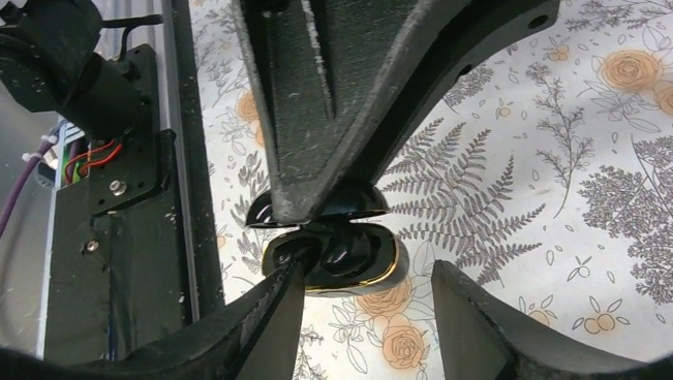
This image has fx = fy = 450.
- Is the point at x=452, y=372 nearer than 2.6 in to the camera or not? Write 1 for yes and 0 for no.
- 0
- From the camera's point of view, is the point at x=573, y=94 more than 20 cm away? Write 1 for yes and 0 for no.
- 1
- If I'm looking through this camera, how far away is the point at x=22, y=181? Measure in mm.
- Maybe 461 mm.
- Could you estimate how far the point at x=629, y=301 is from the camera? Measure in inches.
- About 9.5 in.
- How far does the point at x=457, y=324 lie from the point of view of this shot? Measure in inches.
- The depth is 4.3 in.
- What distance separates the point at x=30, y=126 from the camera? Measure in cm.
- Roughly 51.7 cm from the viewpoint.
